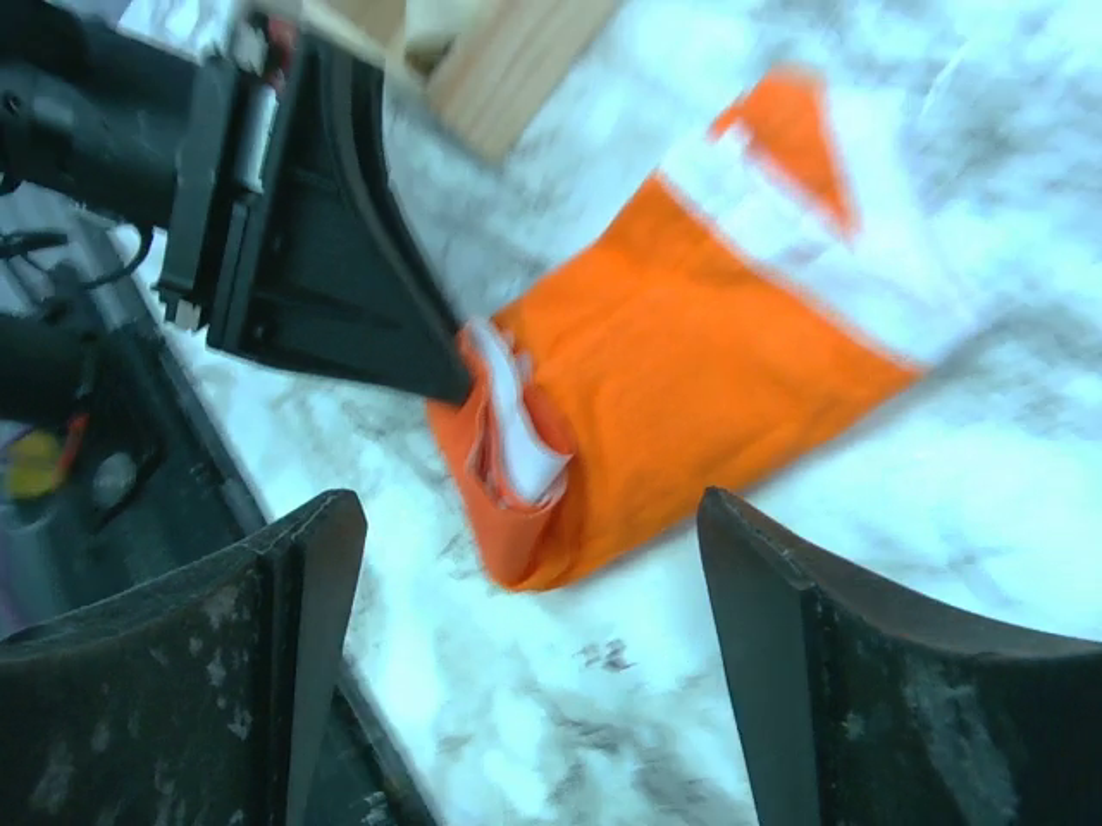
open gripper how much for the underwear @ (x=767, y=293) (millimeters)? 101 millimeters.
